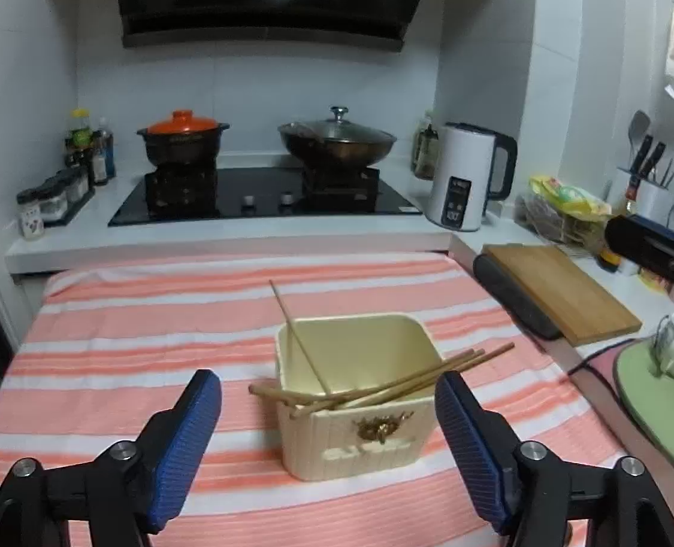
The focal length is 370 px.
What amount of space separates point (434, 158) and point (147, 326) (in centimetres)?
105.9

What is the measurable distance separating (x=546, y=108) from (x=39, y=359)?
1.250 meters

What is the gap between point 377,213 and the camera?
0.880 m

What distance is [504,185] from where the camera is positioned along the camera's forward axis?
2.640 feet

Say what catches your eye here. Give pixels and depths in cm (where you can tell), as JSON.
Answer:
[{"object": "white kettle", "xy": [467, 178], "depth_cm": 77.6}, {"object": "wooden cutting board", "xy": [563, 291], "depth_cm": 59.2}, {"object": "green mat", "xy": [671, 405]}, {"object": "cream square utensil holder", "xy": [359, 441], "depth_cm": 31.7}, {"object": "stove", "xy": [263, 195], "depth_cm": 91.4}, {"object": "pink-and-white striped cloth", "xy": [150, 351], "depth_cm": 48.1}]

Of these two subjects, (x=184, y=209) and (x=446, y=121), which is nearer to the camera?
(x=184, y=209)

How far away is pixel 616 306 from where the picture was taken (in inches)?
22.13

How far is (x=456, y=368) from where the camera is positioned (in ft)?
1.117

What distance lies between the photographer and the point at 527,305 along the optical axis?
58.5 centimetres

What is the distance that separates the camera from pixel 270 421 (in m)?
0.411

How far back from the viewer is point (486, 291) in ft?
2.298

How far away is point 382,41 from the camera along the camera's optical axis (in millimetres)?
1066

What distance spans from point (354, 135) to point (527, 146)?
1.560 ft

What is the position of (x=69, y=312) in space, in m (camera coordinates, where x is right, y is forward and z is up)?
(-0.467, 0.522, -0.067)

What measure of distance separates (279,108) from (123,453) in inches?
48.20

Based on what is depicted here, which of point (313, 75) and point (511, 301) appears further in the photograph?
point (313, 75)

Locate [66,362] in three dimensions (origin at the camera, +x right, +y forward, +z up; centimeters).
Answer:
(-39.9, 43.0, -13.0)

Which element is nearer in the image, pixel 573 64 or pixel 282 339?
pixel 282 339
